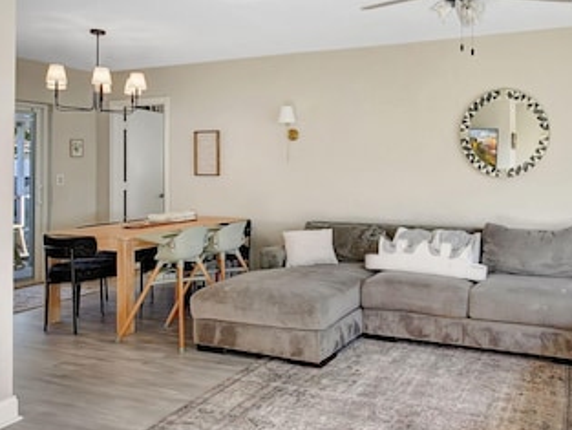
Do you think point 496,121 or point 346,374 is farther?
point 496,121

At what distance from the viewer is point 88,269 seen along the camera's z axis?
4.69 metres

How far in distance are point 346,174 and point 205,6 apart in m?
2.13

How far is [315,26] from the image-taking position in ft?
14.2

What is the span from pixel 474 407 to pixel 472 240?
5.28 ft

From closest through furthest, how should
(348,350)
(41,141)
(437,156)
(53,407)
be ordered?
(53,407) < (348,350) < (437,156) < (41,141)

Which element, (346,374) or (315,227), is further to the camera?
(315,227)

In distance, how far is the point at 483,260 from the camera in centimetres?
420

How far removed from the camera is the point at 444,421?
274 cm

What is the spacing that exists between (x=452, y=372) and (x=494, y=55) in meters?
2.72

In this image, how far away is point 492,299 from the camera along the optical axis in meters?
3.61

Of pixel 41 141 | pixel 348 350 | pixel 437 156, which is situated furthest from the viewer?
pixel 41 141

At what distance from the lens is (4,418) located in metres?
3.07

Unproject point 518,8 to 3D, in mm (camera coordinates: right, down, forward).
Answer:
(1732, -1542, 3560)

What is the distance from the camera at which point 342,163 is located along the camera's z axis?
17.2ft

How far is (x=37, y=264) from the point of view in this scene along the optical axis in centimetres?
667

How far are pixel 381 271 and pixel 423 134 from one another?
1366 mm

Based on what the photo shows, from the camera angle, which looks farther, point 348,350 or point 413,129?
point 413,129

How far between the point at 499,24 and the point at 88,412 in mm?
3906

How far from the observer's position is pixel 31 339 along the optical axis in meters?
4.49

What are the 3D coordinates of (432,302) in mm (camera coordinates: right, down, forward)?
(1083, 636, 3819)

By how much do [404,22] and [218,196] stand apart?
2.93m

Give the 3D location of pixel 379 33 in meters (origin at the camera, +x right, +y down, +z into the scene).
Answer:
(0.84, -1.62, 4.49)
